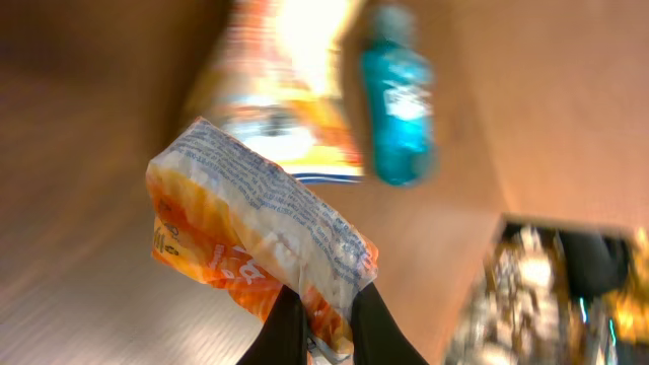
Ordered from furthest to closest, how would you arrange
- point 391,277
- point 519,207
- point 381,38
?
point 519,207 > point 391,277 > point 381,38

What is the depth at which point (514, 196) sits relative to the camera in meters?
0.602

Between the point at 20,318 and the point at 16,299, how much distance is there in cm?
1.0

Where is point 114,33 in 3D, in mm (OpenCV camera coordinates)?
(-122, -86, 191)

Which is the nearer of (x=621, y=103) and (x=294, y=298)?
(x=294, y=298)

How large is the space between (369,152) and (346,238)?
0.266 m

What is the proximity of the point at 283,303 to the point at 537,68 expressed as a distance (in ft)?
1.728

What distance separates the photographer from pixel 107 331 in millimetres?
195

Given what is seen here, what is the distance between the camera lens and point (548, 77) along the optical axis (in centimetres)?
45.6

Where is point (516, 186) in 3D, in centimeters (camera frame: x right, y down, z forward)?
(35.1, 0.9, 58.8)

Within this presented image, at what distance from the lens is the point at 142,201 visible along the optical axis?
0.673 feet

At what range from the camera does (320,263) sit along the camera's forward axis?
0.081m

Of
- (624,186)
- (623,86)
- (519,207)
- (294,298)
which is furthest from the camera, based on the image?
(519,207)

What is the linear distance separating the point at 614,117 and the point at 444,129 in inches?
9.12

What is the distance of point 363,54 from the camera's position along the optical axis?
33.3 cm

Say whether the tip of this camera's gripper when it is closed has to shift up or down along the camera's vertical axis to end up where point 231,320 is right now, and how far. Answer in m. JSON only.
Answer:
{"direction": "down", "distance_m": 0.071}

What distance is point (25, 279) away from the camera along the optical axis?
17.0 centimetres

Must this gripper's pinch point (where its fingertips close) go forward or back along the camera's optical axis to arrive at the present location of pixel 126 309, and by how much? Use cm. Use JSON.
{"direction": "forward", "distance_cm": 10.6}

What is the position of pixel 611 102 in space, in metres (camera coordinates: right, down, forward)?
(0.387, -0.104, 0.434)

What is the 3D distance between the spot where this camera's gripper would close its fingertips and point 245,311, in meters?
0.184

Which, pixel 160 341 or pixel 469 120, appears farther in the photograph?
pixel 469 120

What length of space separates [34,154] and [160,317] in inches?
4.77

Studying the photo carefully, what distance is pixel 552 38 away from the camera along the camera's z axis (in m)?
0.427

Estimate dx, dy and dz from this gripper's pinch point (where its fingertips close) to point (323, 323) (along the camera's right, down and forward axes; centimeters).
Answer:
(0.1, -0.1, -1.8)

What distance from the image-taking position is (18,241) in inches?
6.59

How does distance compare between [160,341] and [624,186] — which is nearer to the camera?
[160,341]

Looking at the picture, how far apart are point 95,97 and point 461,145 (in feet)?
1.469
